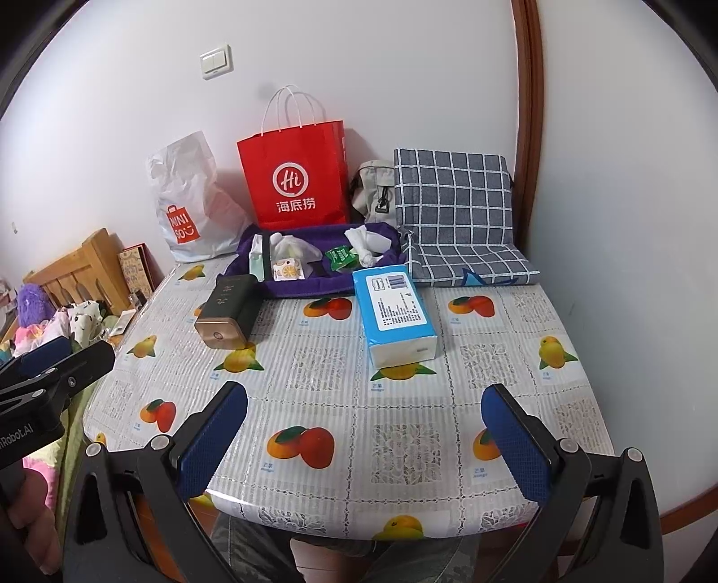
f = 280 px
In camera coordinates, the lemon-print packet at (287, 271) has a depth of 20 in.
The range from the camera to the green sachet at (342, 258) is 21 in.
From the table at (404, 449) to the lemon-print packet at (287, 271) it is 15 in.
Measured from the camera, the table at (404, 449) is 11 in away.
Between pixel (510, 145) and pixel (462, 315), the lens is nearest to pixel (462, 315).
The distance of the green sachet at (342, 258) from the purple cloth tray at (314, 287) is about 4 in.
